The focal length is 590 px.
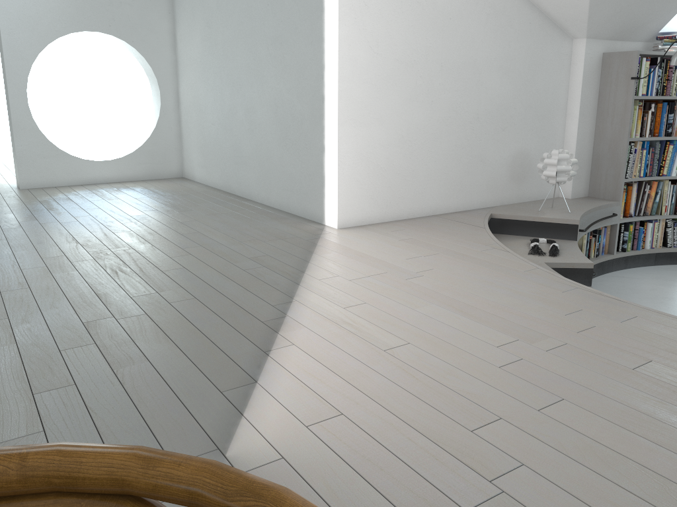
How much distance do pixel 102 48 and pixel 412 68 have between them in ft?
33.7

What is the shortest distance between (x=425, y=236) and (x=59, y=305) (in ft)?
7.81

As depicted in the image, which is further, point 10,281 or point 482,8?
point 482,8

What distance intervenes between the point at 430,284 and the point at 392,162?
65.0 inches

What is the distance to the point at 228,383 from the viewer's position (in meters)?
2.01

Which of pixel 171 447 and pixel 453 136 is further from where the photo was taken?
pixel 453 136

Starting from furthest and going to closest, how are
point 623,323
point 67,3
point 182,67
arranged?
point 182,67 > point 67,3 > point 623,323

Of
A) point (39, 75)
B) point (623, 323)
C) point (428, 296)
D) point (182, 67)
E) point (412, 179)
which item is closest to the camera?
point (623, 323)

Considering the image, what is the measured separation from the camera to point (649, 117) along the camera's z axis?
549 centimetres

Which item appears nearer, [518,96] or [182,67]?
[518,96]

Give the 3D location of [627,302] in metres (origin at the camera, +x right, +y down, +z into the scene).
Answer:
(1.38, 0.32, 2.81)

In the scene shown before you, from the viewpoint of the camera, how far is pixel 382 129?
4396mm

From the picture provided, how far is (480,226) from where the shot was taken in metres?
4.45

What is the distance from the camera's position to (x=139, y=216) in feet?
15.7

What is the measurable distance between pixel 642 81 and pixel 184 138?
190 inches

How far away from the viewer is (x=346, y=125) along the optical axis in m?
4.21

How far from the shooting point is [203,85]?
6.17 metres

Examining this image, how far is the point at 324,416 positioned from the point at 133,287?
1598 mm

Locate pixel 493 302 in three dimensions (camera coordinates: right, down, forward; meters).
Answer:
(0.74, 0.32, 2.81)

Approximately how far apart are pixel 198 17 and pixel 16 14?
1759mm

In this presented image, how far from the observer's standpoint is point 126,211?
16.3 ft

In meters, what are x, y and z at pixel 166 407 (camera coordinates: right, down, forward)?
(-0.54, 0.54, 1.85)

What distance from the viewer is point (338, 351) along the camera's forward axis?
2263 millimetres
